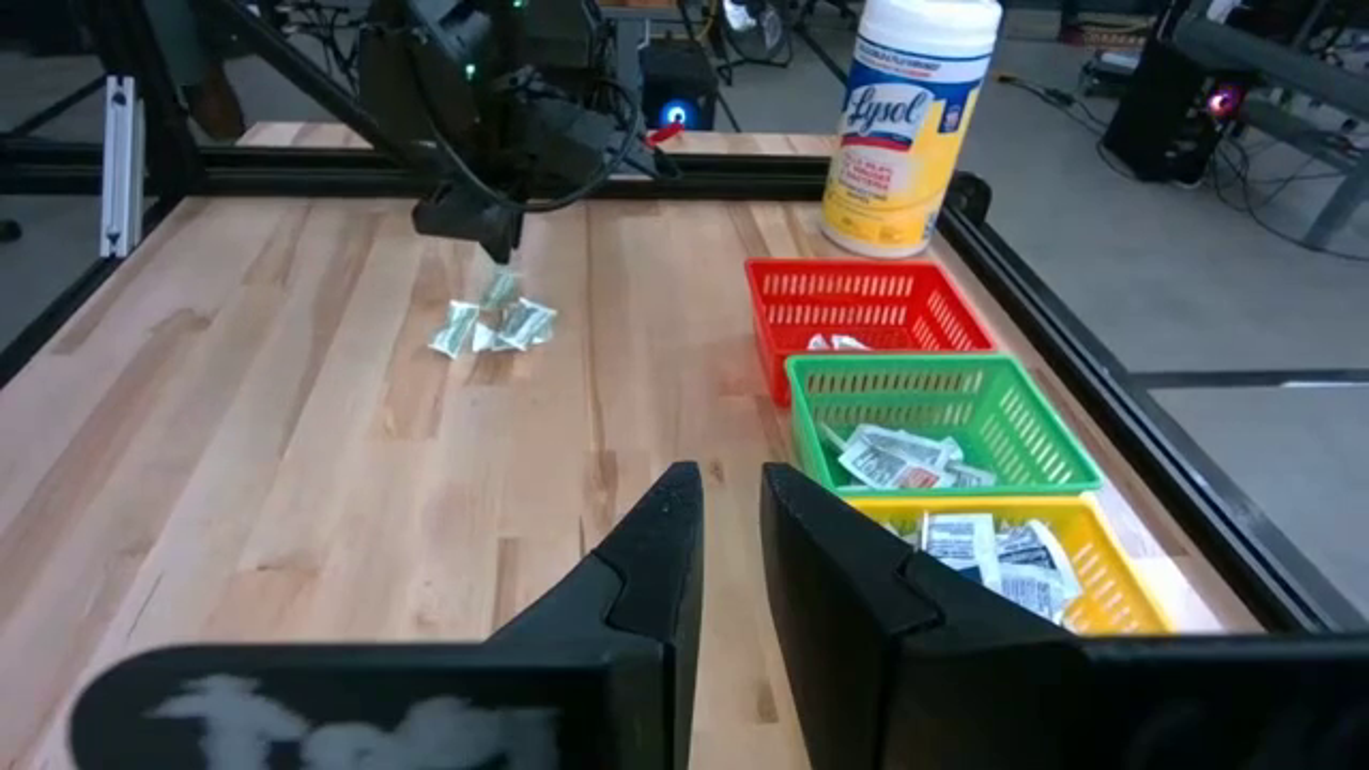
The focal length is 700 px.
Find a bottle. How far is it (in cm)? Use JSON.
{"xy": [925, 41], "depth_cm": 52.7}
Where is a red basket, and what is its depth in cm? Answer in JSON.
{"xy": [890, 302], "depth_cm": 54.4}
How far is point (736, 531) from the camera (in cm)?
39.6
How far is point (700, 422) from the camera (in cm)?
46.2
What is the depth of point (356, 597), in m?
0.35
